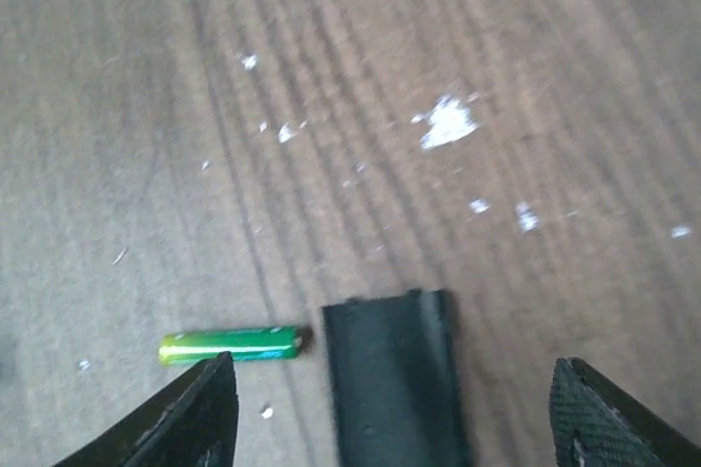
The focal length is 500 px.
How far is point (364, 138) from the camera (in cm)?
17.9
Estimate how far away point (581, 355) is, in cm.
16.1
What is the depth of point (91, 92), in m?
0.19
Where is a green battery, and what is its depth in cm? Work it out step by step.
Position in the image: (276, 342)
Edges: (159, 349), (302, 341)
Size in pixels = √((302 - 159)² + (349 - 341)²) = 143 px
Physical size ≈ 4.5 cm
Depth = focal length · physical size / size in pixels = 500 · 4.5 / 143 = 15.7 cm
